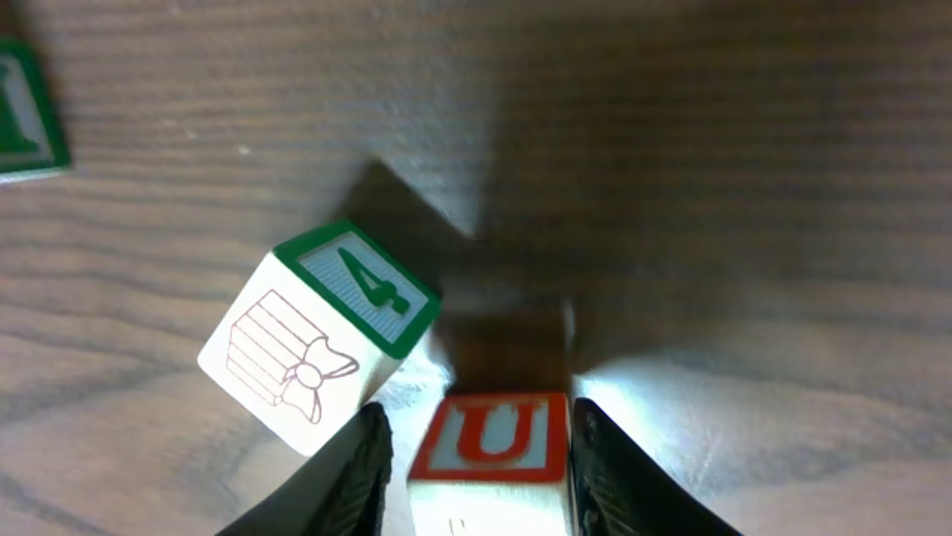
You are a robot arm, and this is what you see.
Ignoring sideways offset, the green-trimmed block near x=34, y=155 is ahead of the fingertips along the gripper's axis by 3.9 centimeters.
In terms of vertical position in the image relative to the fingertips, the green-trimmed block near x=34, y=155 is further up.
